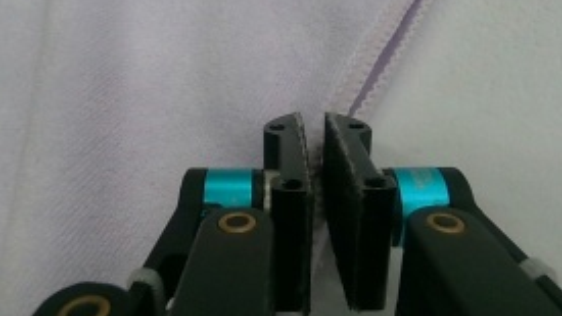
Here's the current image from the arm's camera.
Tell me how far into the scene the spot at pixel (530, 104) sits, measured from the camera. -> 115 mm
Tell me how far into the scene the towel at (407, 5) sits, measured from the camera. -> 122 mm
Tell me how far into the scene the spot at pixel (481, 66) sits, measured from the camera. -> 122 mm
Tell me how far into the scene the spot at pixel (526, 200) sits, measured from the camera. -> 105 mm
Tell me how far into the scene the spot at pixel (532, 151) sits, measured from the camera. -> 110 mm
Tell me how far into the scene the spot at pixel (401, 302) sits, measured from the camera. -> 74 mm
